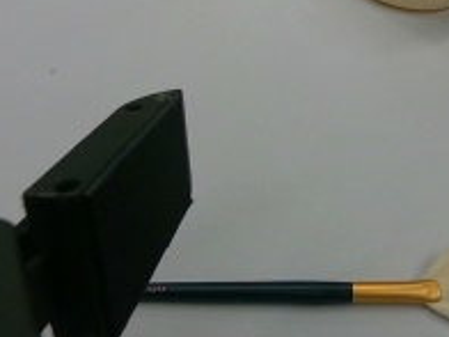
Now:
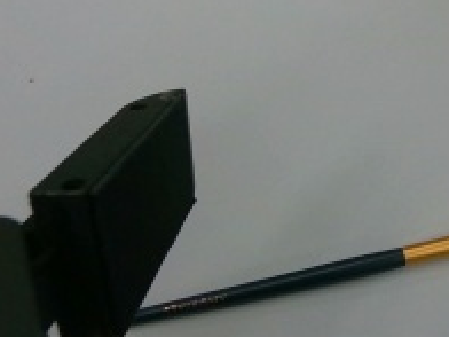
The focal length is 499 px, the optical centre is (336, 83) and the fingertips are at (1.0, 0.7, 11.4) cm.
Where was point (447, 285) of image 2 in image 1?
[393, 331]
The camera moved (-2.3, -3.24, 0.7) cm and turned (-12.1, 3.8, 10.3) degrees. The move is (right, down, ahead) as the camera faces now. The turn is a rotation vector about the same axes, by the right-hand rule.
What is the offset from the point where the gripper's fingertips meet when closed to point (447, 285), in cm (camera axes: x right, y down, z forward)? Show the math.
Same point in image 1: (393, 331)
Lens distortion: small
With the camera's turn undone = (393, 331) rotated by (12.1, -3.8, -10.3) degrees = (388, 200)
Parallax in y = 200 - 285 = -85 px
Pixels from centre = 200 - 83 = 117 px
Depth = (focal length × move down - pixels from centre × move ahead) / parallax = (499 × (-3.24) - 117 × 0.7) / (-85) = (-1616.76 - 81.9) / (-85) = -1698.66 / (-85) = 20.0 cm
Right of the camera = (x - centre x) × depth / focal length = (447 - 336) × 20.0 / 499 = 4.4 cm
Down from the camera = (y - centre y) × depth / focal length = (285 - 83) × 20.0 / 499 = 8.1 cm
Offset = (right, down, depth) - fingertips = (4.4, 8.1, 20.0) - (1.0, 0.7, 11.4) = (3.4, 7.4, 8.6) cm
Between the fingers? no
